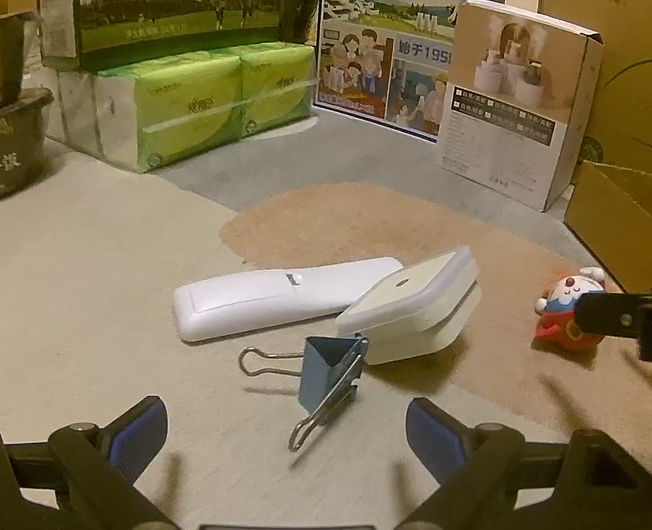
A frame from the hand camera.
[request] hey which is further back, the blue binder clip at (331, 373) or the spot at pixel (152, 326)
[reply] the spot at pixel (152, 326)
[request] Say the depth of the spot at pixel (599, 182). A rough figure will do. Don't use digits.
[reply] thirty-four centimetres
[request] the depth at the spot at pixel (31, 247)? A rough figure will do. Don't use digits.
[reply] twenty-eight centimetres
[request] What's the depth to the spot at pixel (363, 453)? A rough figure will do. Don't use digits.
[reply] eighteen centimetres
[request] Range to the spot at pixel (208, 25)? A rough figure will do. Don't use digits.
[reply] forty-four centimetres
